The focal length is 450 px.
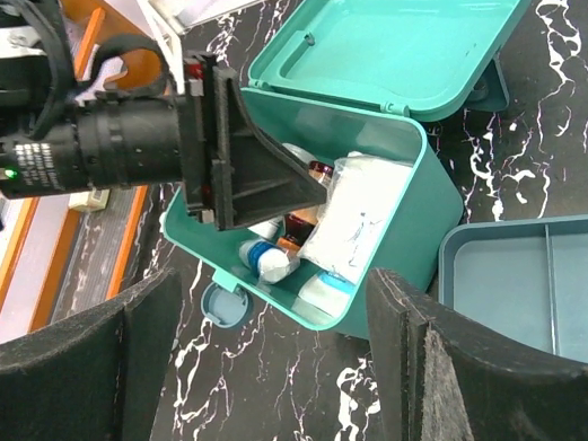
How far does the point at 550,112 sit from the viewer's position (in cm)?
37.2

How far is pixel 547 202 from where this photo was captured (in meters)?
0.350

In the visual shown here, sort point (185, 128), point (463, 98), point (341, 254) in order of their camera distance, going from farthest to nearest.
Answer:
point (341, 254)
point (463, 98)
point (185, 128)

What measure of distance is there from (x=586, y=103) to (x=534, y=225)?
12.0cm

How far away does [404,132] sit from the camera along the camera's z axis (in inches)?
12.53

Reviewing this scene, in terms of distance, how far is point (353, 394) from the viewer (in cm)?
38.6

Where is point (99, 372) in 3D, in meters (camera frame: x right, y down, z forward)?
(-0.037, 0.029, 0.084)

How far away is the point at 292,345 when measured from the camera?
0.435m

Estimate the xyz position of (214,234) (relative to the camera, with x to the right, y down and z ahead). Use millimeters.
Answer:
(-80, 14, 451)

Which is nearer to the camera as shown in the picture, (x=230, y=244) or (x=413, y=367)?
(x=413, y=367)

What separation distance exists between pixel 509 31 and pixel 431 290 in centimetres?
20.9

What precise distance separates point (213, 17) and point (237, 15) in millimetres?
57

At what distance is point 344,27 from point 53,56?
0.292 meters

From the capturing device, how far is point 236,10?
2.270 ft

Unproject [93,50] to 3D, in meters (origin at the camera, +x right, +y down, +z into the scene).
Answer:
(-0.259, -0.220, 0.572)

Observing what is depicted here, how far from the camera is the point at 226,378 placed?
0.467m

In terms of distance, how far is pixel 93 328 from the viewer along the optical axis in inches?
3.51

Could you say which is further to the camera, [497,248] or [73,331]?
[497,248]

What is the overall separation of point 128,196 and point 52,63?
472 millimetres

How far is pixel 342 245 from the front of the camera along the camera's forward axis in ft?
1.140

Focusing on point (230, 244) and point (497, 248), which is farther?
point (230, 244)

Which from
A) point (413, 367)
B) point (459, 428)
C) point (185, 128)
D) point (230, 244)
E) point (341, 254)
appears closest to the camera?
point (459, 428)

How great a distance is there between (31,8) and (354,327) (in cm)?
25.8
